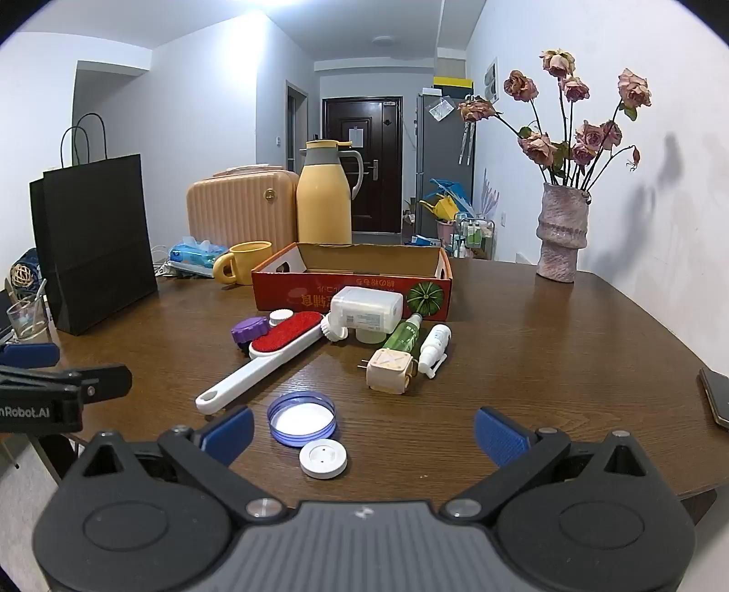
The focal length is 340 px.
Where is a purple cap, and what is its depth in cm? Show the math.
Position in the image: (248, 330)
Endpoints: (236, 344), (265, 316)
Size in pixels = √((265 - 236)² + (344 - 316)²) = 40 px
Actual size ≈ 5.2 cm
Distance from the camera = focal length × actual size / size in pixels = 340 × 5.2 / 40 = 44.2 cm
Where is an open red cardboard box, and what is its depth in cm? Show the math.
Position in the image: (282, 289)
Endpoints: (251, 273), (452, 285)
Size in pixels = √((452 - 251)² + (285 - 273)²) = 201 px
Actual size ≈ 32.2 cm
Distance from the camera = focal length × actual size / size in pixels = 340 × 32.2 / 201 = 54.5 cm
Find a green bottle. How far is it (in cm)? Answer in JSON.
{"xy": [406, 337], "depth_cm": 42.7}
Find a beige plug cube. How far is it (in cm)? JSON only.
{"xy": [392, 371], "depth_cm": 35.4}
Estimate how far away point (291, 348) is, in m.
0.413
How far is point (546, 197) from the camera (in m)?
0.694
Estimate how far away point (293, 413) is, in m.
0.330
